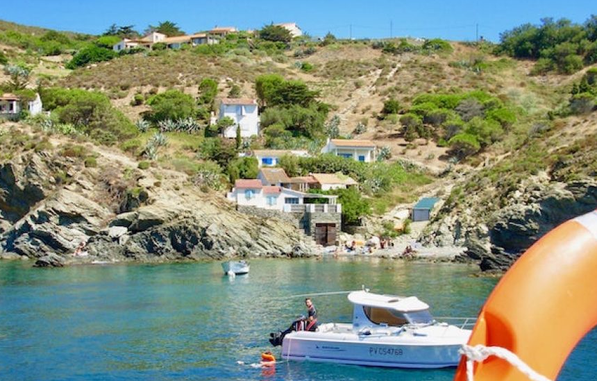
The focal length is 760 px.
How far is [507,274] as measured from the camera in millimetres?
4483

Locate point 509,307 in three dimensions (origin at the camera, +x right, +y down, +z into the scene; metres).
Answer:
(1.21, 0.67, 4.35)

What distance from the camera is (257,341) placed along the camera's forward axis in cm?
3136

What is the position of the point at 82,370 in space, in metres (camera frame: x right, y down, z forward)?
(-7.62, 6.36, 26.68)

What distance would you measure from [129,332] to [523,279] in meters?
31.3

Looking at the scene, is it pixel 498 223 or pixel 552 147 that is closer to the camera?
pixel 498 223

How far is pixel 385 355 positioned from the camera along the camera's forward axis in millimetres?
26558

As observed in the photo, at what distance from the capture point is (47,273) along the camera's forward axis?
56752mm

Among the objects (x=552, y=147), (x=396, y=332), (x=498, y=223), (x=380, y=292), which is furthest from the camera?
(x=552, y=147)

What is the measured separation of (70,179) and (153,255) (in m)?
12.9

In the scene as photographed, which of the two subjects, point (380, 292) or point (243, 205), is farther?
point (243, 205)

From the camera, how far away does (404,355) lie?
2628 cm

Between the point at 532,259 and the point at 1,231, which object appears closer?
the point at 532,259

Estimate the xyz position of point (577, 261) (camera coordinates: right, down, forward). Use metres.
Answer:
(1.62, 0.41, 4.39)

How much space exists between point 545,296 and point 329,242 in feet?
236

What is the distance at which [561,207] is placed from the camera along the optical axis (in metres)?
52.8

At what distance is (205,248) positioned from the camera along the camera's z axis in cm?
6861

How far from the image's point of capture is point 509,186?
68660 millimetres

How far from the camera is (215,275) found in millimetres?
55901

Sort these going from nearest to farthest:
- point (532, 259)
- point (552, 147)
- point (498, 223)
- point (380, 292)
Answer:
point (532, 259), point (380, 292), point (498, 223), point (552, 147)

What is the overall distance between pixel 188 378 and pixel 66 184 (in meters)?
51.5

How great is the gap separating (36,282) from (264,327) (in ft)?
76.3

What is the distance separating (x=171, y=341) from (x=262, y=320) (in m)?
5.56
